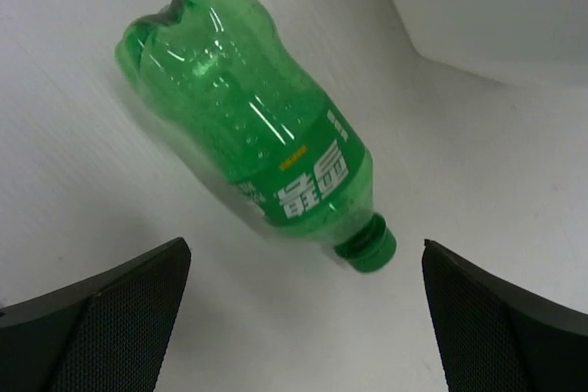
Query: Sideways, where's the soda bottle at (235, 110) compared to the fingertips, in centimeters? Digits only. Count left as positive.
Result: 2.6
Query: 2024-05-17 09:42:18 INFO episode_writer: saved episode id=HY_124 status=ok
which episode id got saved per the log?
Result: HY_124
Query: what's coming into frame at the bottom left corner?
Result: a dark gripper finger
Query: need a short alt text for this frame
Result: A robot gripper reaching toward a green plastic bottle lying on a light surface.
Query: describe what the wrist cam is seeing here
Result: A green plastic bottle with white lettering on its label lies on its side on a pale surface, cap end toward the lower right. Two dark textured gripper fingers come in from the bottom corners, with nothing between their tips. Part of a white object shows in the upper right.
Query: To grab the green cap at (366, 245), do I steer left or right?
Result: right
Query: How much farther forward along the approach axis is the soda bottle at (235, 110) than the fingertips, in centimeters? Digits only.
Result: 4.1
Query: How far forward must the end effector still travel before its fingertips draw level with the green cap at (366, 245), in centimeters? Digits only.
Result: 3.6
